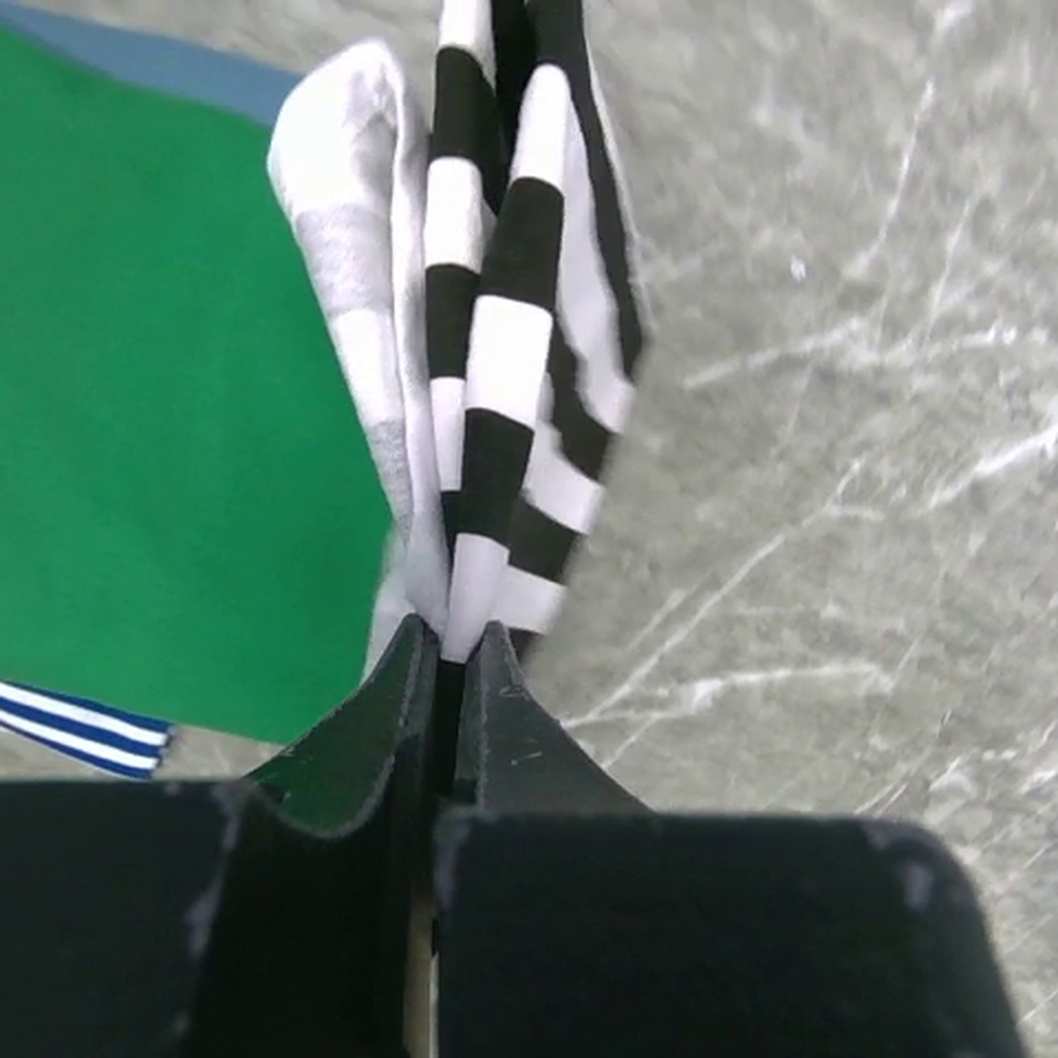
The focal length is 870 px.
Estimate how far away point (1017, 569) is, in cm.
38.9
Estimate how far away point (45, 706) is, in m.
0.293
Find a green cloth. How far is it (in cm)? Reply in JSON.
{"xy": [87, 474], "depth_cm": 25.5}
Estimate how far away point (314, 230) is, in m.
0.170
